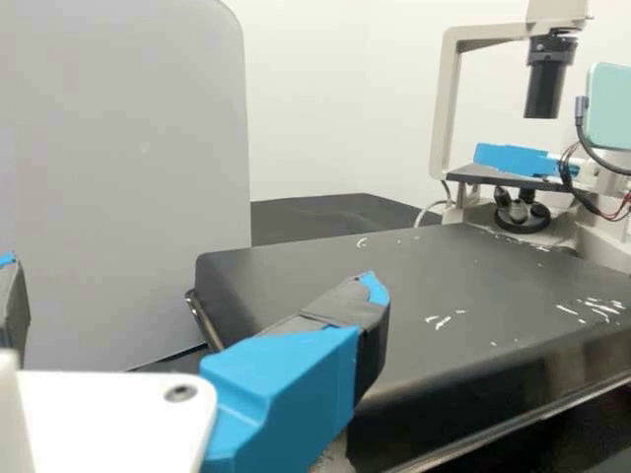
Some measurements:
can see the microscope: true
